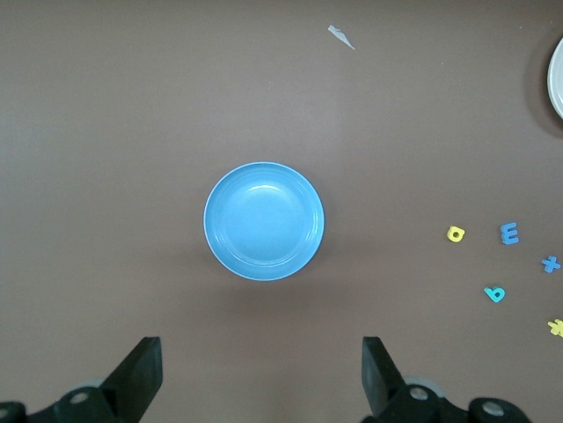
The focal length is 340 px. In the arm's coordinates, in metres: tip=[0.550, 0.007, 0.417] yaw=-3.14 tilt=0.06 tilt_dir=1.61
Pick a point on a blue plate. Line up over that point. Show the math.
Blue plate: at (264, 221)
Where the gripper would land: (277, 214)
Offset right in the picture ≈ -0.023 m
Offset up in the picture ≈ -0.011 m
Picture right, in the arm's axes = (cos(yaw), sin(yaw)) = (cos(-3.14), sin(-3.14)) = (-1.000, -0.002)
Picture up, in the arm's axes = (-sin(yaw), cos(yaw)) = (0.002, -1.000)
Move = offset right × picture right + offset up × picture up = -0.023 × (-1.000, -0.002) + (-0.011) × (0.002, -1.000) = (0.023, 0.011) m
Target = tip + move = (0.550, 0.007) + (0.023, 0.011) = (0.573, 0.018) m
Distance to move = √(0.023² + 0.011²) = 0.025 m
Lined up before moving (within 0.02 m)? 0.025 ≥ 0.02, so no
